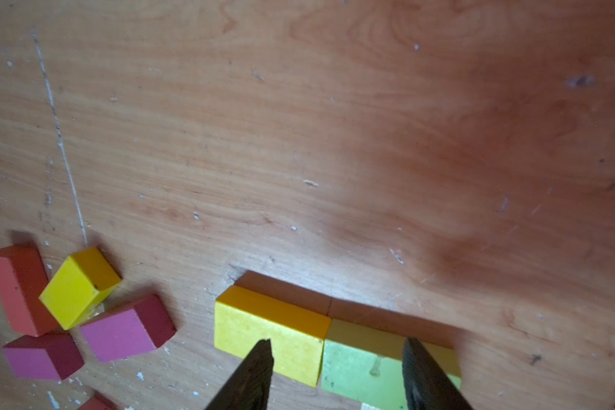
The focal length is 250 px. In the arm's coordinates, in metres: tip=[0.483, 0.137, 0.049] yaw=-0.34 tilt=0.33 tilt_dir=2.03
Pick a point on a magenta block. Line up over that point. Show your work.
Magenta block: pixel (128, 331)
Where the gripper would land: (356, 307)
Gap right in the picture ≈ -0.143 m
Gap up in the picture ≈ -0.031 m
Picture right, in the arm's axes = (cos(yaw), sin(yaw)) = (cos(-0.34), sin(-0.34)) = (0.943, -0.333)
Picture up, in the arm's axes = (-sin(yaw), cos(yaw)) = (0.333, 0.943)
Move = gap right · picture right + gap up · picture up = -0.143 · (0.943, -0.333) + (-0.031) · (0.333, 0.943) = (-0.145, 0.018) m
Target = tip + move = (0.483, 0.137) + (-0.145, 0.018) = (0.338, 0.155) m
Distance to move = √((-0.145)² + 0.018²) = 0.146 m
Lined up to begin with (within 0.02 m)? 0.146 ≥ 0.02, so no
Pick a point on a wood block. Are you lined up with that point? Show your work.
Wood block: pixel (252, 316)
Where the gripper would land: (356, 307)
Gap right in the picture ≈ -0.050 m
Gap up in the picture ≈ -0.003 m
Picture right, in the arm's axes = (cos(yaw), sin(yaw)) = (cos(-0.34), sin(-0.34)) = (0.943, -0.333)
Picture up, in the arm's axes = (-sin(yaw), cos(yaw)) = (0.333, 0.943)
Move = gap right · picture right + gap up · picture up = -0.050 · (0.943, -0.333) + (-0.003) · (0.333, 0.943) = (-0.048, 0.014) m
Target = tip + move = (0.483, 0.137) + (-0.048, 0.014) = (0.435, 0.151) m
Distance to move = √((-0.048)² + 0.014²) = 0.050 m
Lined up (within 0.02 m)? 0.050 ≥ 0.02, so no
